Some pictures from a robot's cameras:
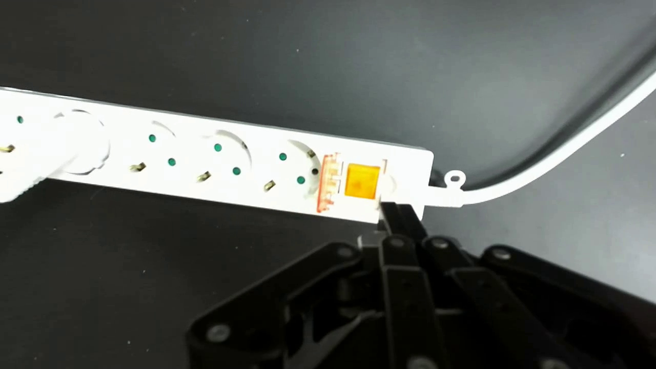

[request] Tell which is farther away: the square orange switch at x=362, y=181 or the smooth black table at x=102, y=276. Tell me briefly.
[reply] That's the smooth black table.
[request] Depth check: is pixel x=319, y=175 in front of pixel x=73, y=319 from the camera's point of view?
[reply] Yes.
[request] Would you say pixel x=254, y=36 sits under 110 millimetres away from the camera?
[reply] No.
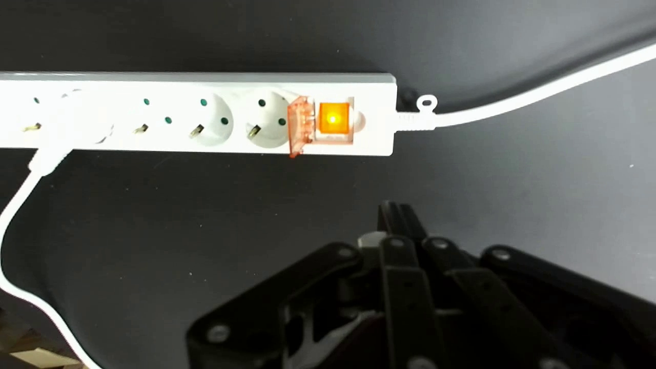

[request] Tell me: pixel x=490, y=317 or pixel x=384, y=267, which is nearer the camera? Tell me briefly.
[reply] I'd say pixel x=490, y=317.
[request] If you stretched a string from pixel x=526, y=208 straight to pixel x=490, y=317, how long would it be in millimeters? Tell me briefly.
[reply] Roughly 255 millimetres in a straight line.
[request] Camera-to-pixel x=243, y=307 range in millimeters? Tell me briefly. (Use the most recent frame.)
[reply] Pixel x=243, y=307 sits about 94 millimetres away.
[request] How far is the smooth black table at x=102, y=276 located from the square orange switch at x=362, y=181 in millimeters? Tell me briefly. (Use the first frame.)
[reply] Looks like 209 millimetres.
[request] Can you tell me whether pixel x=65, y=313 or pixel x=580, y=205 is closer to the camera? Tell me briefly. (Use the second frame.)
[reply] Pixel x=580, y=205, by the look of it.
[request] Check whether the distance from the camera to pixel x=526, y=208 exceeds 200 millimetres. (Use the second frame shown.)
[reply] Yes.
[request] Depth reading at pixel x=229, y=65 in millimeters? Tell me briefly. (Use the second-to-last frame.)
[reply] Around 258 millimetres.
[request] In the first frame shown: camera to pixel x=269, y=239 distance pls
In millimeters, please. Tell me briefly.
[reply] 276 millimetres, roughly.
